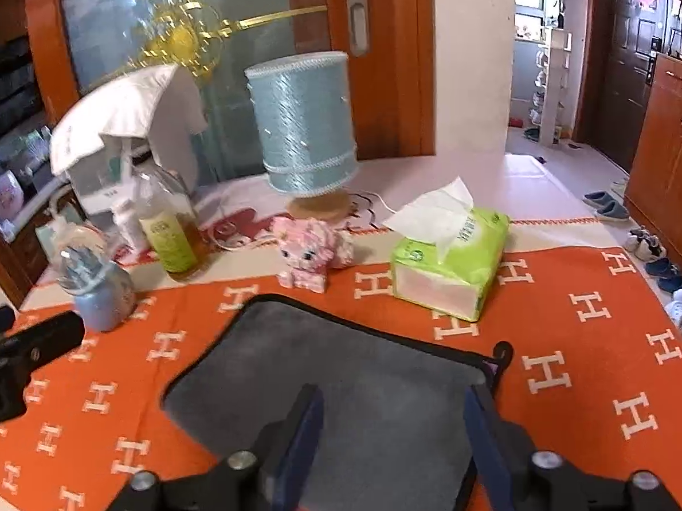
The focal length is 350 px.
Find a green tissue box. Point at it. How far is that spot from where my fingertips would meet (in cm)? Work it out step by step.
Where the fingertips would meet: at (396, 396), depth ≈ 12.9 cm
Green tissue box: at (453, 287), depth ≈ 34.8 cm
Ahead = object depth - fingertip depth = 34.8 - 12.9 = 21.9 cm
Right of the fingertips ≈ 5.9 cm
Down from the fingertips ≈ -4.9 cm
Straight-line distance = √(ahead² + right² + down²) = √(21.9² + 5.9² + (-4.9)²) = 23.2 cm
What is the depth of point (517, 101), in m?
2.705
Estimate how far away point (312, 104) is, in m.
0.373
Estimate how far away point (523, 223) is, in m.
0.498
